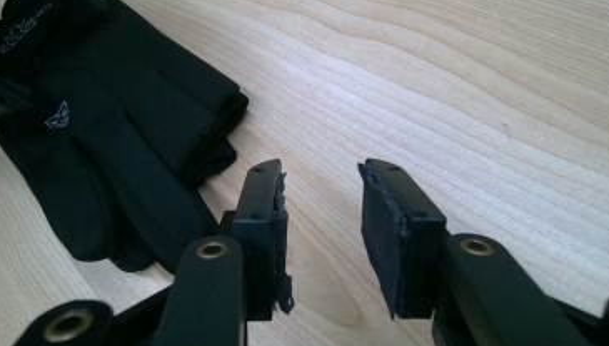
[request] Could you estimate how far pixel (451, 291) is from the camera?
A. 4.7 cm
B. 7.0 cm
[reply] B
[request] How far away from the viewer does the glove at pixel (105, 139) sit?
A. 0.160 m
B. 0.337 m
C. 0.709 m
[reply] A
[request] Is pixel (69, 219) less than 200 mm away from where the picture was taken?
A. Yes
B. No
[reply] A
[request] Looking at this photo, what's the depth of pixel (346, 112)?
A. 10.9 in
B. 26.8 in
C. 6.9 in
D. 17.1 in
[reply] C
